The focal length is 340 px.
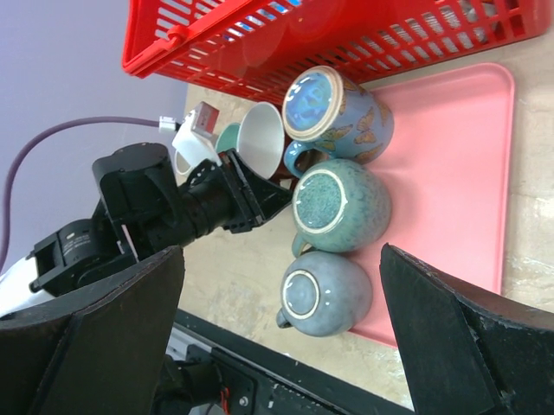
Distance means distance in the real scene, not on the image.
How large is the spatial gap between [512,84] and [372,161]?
16.1cm

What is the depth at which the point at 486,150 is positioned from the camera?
33.8cm

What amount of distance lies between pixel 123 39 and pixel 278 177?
0.552 meters

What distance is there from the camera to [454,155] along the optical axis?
35.9 centimetres

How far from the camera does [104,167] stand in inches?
11.75

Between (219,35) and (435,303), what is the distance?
0.335 m

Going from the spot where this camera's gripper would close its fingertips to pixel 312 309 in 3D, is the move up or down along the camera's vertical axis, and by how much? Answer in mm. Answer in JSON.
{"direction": "down", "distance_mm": 83}

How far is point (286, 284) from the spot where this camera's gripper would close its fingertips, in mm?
246

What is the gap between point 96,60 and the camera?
69.7 cm

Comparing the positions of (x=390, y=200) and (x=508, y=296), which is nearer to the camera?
(x=508, y=296)

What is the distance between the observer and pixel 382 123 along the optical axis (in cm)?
39.2

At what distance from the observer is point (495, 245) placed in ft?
1.054

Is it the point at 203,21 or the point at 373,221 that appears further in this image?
the point at 373,221

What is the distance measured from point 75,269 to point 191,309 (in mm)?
415

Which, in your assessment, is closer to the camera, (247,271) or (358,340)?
(358,340)

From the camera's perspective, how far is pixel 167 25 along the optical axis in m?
0.477

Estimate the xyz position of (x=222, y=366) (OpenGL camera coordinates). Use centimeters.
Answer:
(-10.5, -26.0, -57.3)

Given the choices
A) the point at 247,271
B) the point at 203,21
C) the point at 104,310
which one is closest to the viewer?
the point at 104,310

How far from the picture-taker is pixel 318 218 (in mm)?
369

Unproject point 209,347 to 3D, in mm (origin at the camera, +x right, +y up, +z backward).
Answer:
(-136, -245, -615)

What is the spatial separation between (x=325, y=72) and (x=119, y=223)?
252 mm

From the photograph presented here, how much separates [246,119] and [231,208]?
16.0 cm

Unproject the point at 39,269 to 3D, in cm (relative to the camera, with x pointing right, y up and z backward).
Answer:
(-22.2, -5.1, -30.6)

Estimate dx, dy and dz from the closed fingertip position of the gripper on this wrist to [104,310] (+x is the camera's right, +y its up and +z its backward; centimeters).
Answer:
(-4.3, -0.7, 6.5)

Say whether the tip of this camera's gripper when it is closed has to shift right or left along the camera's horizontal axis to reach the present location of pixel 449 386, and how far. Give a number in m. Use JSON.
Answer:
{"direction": "right", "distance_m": 0.044}

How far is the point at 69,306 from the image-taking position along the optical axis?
0.081 metres

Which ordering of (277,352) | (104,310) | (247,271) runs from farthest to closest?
(247,271), (277,352), (104,310)
